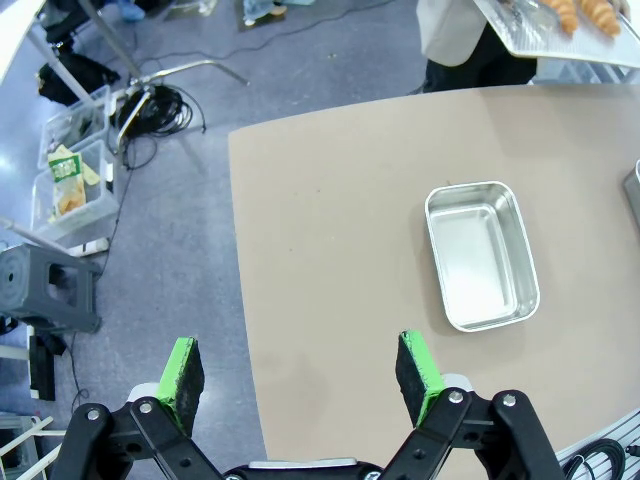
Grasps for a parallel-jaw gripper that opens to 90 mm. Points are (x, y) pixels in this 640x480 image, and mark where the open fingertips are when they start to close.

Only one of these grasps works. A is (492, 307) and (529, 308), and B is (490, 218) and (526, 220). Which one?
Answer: B

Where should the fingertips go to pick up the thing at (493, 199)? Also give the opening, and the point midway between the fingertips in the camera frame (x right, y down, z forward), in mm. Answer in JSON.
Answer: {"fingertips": [[498, 244], [519, 199]], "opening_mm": 80, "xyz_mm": [263, -33, 455]}

